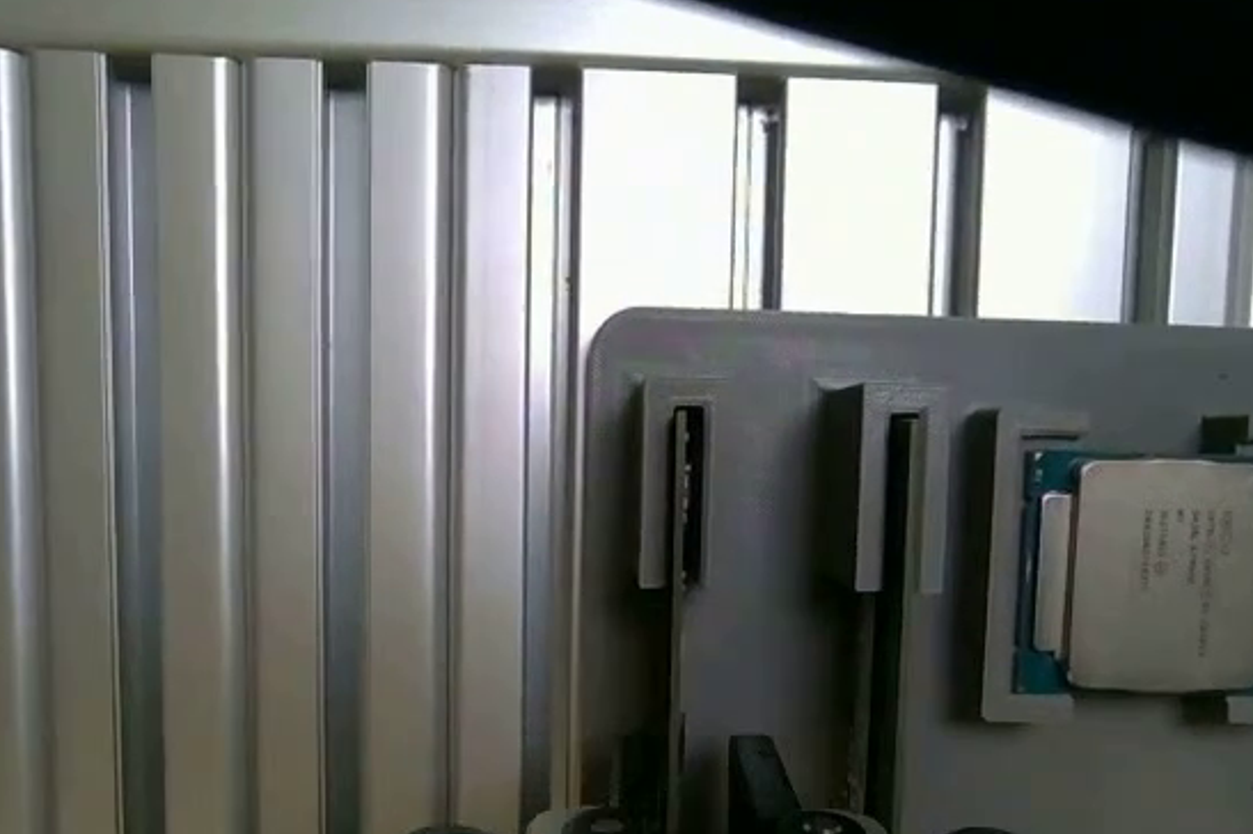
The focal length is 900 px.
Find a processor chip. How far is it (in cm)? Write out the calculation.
Pixel: (1173, 532)
Edge pixels: (1166, 690), (1178, 462)
Size in the image = sqrt((1178 - 1166)**2 + (690 - 462)**2) = 228 px
Real size ~ 4.2 cm
Depth = focal length * real size / size in the image = 900 * 4.2 / 228 = 16.6 cm
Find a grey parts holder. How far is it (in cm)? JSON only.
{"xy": [807, 635], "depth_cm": 17.4}
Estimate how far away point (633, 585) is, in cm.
17.4
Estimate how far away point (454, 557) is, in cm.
17.9
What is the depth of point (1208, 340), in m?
0.175
